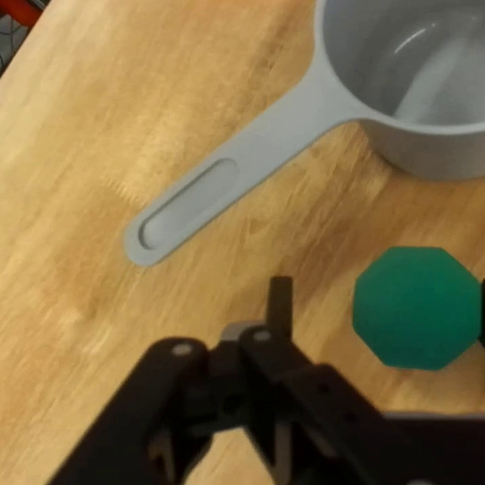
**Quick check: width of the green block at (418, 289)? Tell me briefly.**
The real width of the green block at (418, 289) is roughly 3.7cm.

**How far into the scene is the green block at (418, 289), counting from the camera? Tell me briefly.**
Along the camera's viewing axis, the green block at (418, 289) is 14.3cm out.

